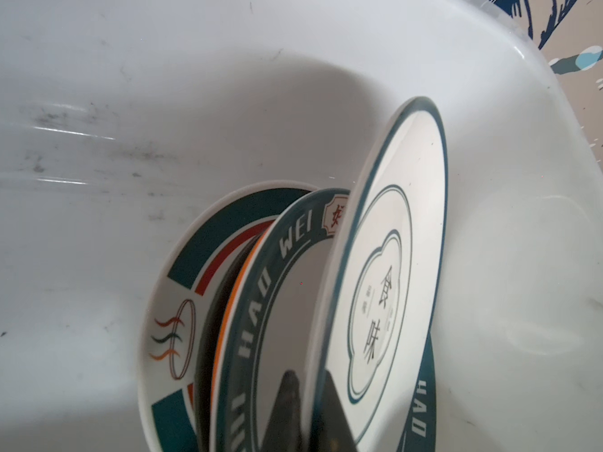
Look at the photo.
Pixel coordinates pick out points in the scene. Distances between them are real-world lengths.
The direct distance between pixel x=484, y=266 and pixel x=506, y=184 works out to 2.0 inches.
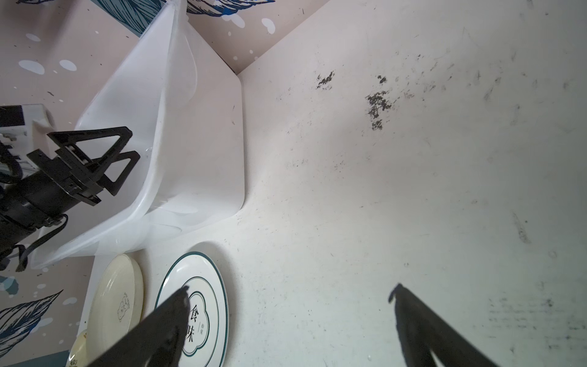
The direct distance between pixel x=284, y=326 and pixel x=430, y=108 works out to 10.6 inches.
